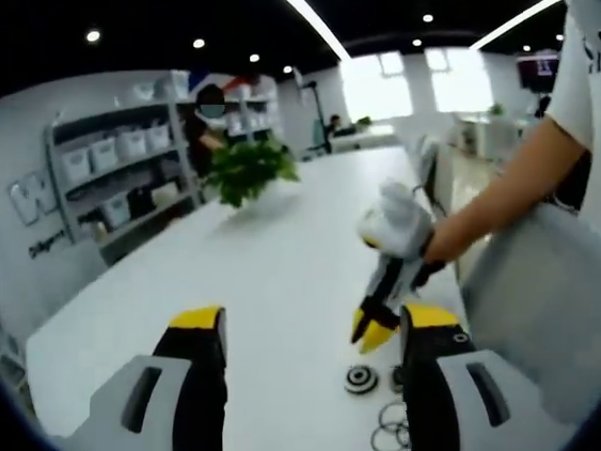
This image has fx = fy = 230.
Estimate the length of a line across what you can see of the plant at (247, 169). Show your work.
Actual size ≈ 30.9 cm
Opposite edges: (213, 186), (287, 151)
Size in the image = √((287 - 213)² + (186 - 151)²) = 82 px
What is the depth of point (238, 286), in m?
0.475
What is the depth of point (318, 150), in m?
2.100
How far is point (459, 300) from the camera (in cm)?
28.6
